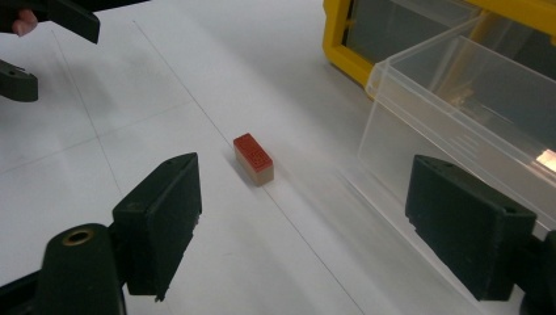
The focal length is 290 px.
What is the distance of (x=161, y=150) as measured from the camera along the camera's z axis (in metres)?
0.243

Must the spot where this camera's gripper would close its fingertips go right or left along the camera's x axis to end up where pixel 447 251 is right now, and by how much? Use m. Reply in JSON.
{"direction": "right", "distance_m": 0.040}

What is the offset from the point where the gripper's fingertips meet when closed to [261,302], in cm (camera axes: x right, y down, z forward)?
(-1.8, 8.1, 5.9)

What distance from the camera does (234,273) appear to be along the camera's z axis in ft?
0.596

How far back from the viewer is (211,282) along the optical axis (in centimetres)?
17.8

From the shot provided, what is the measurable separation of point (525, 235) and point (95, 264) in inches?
3.63

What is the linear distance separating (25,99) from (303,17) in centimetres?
33.4

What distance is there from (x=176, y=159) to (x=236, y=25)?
34.0cm

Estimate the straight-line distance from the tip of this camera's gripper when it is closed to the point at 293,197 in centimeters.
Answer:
10.8

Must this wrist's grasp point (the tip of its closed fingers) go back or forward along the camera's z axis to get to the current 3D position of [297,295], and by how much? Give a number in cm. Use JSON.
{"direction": "forward", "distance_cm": 6.2}

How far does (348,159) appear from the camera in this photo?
0.793 feet

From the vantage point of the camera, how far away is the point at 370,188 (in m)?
0.223

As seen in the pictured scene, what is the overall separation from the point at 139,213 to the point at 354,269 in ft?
0.516

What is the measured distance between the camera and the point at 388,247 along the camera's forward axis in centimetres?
19.4

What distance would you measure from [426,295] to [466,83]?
0.136 metres

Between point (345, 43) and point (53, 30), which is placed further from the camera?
point (53, 30)

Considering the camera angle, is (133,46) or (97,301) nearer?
(97,301)

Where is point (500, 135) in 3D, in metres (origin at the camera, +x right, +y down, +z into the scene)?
(0.141, -0.013, 0.179)

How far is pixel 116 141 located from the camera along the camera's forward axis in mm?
248

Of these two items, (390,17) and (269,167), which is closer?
(269,167)

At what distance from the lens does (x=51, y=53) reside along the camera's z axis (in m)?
0.328

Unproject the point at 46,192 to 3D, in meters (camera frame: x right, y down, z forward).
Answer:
(-0.175, 0.027, 0.214)

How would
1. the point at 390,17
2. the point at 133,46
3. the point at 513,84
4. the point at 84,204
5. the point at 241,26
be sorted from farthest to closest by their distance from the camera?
the point at 241,26, the point at 133,46, the point at 390,17, the point at 84,204, the point at 513,84

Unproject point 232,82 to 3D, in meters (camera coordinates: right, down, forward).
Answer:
(-0.048, -0.080, 0.305)

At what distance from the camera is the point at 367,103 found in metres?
0.290

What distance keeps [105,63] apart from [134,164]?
0.522 ft

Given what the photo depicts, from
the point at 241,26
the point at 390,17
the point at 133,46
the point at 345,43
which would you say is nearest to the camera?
the point at 390,17
